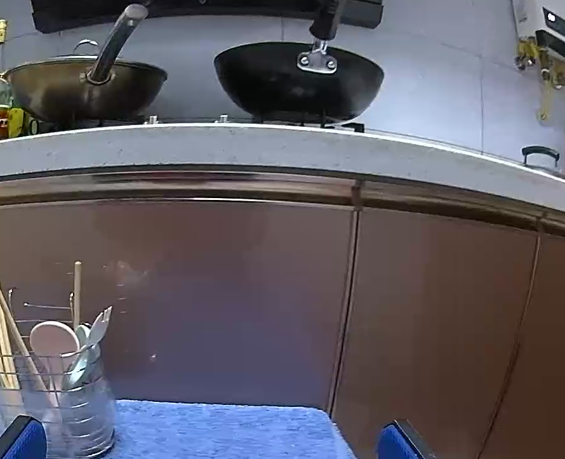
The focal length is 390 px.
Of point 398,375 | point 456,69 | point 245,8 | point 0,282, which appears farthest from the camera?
point 456,69

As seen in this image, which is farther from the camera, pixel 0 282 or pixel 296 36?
pixel 296 36

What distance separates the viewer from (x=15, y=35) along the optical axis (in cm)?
83.2

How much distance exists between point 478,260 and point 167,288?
0.389 meters

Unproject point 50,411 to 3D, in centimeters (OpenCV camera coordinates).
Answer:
(-21.7, 16.6, 29.2)

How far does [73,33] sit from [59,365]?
942 mm

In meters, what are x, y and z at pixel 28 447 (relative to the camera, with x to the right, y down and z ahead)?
(-0.066, 0.056, 0.075)

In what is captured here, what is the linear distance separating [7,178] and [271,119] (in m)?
0.467

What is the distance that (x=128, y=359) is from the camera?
431 millimetres

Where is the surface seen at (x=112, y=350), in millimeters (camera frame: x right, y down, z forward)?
(-205, 143, 426)

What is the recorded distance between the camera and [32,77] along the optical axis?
1.790ft

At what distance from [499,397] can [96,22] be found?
1.188 m

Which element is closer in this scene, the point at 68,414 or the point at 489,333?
the point at 68,414

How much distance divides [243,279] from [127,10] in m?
0.344

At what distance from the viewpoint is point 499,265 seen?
0.471 m

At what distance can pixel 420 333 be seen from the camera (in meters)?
0.471

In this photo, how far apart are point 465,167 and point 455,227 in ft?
0.247

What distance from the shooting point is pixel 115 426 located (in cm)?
37.9

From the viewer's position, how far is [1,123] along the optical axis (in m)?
0.667

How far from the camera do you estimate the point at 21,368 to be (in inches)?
11.55

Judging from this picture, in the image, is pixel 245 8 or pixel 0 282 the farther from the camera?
pixel 245 8

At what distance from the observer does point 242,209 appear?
0.420 meters

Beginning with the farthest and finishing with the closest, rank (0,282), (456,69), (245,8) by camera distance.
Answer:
(456,69) → (245,8) → (0,282)
